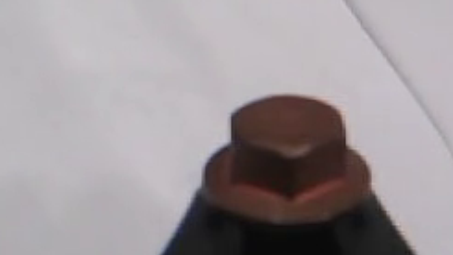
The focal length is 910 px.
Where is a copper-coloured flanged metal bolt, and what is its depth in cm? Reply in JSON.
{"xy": [285, 169], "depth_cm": 10.2}
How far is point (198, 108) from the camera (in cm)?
62.4
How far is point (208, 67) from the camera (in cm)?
66.1
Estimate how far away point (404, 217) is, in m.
0.701
